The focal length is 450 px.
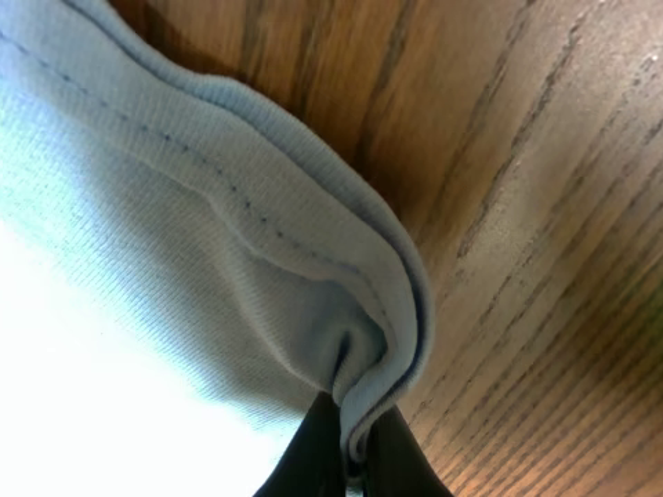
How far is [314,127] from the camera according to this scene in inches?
2.48

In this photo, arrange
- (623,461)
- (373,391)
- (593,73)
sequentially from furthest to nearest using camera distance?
1. (623,461)
2. (373,391)
3. (593,73)

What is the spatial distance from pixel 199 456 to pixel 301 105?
0.305ft

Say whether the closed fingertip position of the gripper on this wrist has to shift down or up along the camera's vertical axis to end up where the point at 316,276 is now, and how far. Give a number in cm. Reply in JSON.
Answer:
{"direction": "up", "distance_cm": 3.0}

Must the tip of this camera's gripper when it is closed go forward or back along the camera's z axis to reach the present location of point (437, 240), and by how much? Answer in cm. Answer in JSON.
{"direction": "back", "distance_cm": 2.3}

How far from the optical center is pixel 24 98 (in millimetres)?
62

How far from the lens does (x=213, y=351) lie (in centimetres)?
8.9

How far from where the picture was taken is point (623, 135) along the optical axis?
0.194 ft

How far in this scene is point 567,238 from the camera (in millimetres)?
69

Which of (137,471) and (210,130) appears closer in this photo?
(210,130)

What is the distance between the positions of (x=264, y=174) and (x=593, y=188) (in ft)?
0.158

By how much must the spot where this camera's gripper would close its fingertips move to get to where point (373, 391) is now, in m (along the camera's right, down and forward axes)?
(0.003, -0.009, -0.014)

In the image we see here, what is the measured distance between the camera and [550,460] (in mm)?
104

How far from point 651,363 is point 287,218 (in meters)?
0.075

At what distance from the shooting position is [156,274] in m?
0.078

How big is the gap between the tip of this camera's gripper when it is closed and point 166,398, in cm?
4.1

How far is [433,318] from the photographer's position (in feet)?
0.251

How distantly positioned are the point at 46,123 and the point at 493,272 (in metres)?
0.071

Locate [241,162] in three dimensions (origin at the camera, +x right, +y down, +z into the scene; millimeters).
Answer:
(-13, -12, 65)

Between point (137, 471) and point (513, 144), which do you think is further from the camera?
point (137, 471)

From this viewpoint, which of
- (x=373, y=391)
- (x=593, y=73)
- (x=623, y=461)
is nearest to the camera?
(x=593, y=73)

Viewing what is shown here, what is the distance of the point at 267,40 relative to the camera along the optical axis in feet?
0.187

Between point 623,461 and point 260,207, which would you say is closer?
point 260,207

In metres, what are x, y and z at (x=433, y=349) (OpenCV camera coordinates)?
(0.020, 0.020, 0.086)

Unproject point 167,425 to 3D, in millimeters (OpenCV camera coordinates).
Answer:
(-38, 41, 106)

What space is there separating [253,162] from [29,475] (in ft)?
0.389

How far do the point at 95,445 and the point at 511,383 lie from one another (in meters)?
0.101
